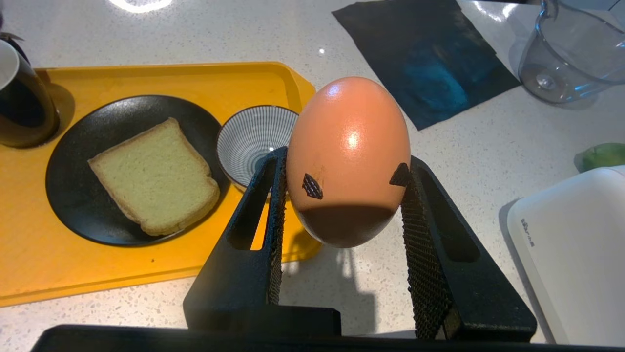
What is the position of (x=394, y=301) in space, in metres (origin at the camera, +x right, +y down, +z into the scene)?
(0.094, 0.144, 0.366)

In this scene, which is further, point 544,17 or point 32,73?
point 544,17

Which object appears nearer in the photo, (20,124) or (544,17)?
(20,124)

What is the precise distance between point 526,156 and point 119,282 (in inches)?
22.87

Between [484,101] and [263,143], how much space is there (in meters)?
0.389

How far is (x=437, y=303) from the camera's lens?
3.06 inches

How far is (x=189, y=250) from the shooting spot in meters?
0.355

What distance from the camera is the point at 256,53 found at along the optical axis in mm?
511

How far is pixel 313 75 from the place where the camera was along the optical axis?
508 mm

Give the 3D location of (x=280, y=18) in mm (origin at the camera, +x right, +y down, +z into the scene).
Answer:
(-59, -281, 559)

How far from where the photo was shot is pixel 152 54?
47.8 centimetres

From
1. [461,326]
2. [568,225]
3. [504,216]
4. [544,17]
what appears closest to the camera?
[461,326]

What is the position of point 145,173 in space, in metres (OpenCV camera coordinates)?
(-0.195, -0.004, 0.366)

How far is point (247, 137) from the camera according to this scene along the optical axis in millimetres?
397

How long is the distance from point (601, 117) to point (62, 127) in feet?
2.811

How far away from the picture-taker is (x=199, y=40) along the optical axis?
50.5 cm

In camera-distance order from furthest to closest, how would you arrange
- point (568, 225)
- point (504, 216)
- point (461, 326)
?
1. point (504, 216)
2. point (568, 225)
3. point (461, 326)

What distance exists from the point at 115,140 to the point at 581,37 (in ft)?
2.429

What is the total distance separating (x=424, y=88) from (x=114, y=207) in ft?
1.583

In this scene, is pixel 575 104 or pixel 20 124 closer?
pixel 20 124

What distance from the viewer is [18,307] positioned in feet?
1.014

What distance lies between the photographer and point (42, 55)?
0.449 meters

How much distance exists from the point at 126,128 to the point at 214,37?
215 mm
